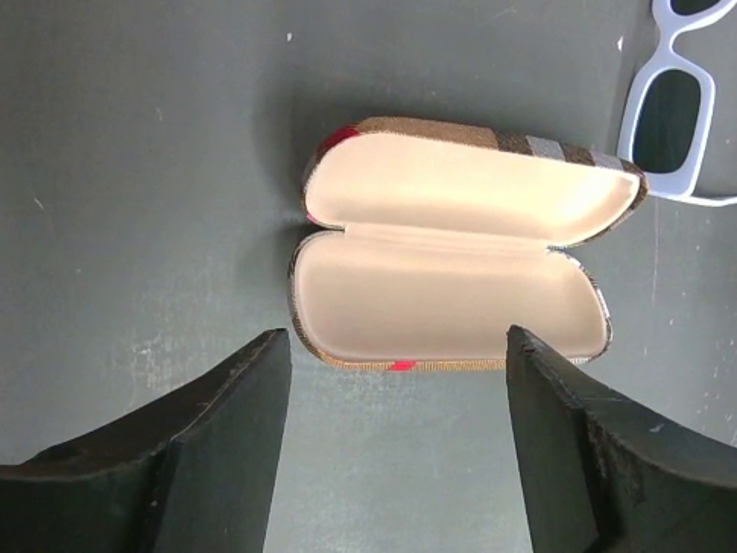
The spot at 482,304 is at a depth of 273 millimeters.
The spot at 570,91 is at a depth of 287 millimeters.
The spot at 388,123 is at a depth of 211 millimeters.
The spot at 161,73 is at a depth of 221 millimeters.
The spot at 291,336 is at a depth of 268 millimeters.
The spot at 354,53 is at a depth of 244 millimeters.
